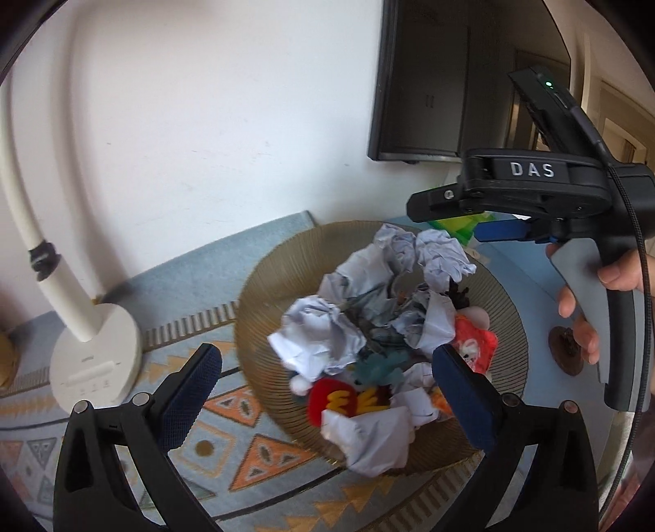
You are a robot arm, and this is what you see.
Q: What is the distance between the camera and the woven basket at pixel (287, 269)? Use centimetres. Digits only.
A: 24.3
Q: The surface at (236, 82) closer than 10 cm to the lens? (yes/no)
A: No
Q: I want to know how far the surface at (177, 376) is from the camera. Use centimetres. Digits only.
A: 7.3
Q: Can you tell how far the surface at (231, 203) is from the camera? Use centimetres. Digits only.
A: 28.5
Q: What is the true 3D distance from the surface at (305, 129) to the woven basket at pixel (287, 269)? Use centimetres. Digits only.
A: 17.1
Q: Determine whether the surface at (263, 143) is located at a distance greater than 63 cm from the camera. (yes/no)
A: No
